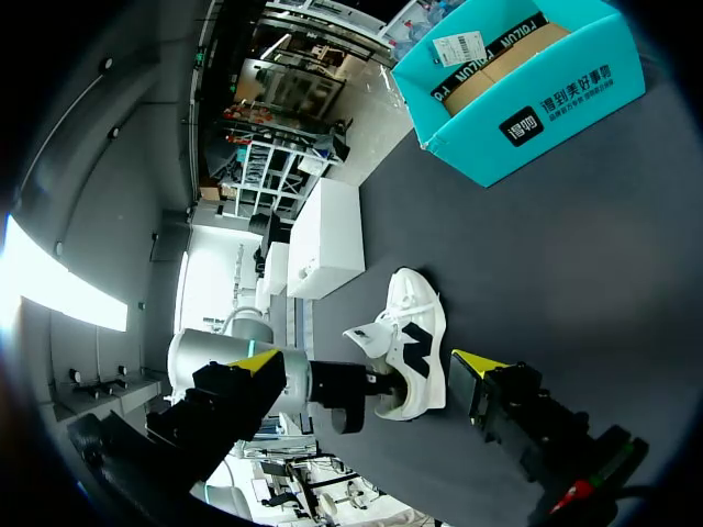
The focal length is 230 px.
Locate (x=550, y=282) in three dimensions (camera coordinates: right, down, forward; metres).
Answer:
(0.245, 0.017, 0.239)

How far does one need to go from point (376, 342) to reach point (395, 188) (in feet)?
1.318

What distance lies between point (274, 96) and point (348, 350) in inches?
204.87

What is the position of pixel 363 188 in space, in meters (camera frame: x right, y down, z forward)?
(-0.017, -0.271, 0.731)

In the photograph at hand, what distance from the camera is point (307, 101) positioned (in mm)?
3848

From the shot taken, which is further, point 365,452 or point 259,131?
point 259,131

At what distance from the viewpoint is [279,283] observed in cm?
159.8

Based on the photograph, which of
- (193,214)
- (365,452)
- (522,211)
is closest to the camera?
(522,211)

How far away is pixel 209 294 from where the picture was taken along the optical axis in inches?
149.95

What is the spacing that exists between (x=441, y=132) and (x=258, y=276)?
4077 millimetres

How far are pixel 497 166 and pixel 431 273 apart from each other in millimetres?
238

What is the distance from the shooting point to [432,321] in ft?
1.276

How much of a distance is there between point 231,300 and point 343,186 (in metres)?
4.244

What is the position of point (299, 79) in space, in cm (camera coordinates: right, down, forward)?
(-141.9, -393.5, 339.0)

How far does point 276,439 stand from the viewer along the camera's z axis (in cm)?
166.4

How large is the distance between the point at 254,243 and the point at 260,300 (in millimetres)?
2380

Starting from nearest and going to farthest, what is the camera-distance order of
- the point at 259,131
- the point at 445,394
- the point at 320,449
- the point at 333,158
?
the point at 445,394
the point at 320,449
the point at 259,131
the point at 333,158

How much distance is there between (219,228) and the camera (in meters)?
4.173

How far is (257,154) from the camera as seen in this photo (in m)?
2.933

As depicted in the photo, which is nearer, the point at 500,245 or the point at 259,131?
the point at 500,245

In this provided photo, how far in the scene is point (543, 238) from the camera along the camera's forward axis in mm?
253

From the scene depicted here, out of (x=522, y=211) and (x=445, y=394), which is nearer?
(x=522, y=211)

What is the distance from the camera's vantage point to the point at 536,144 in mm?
227
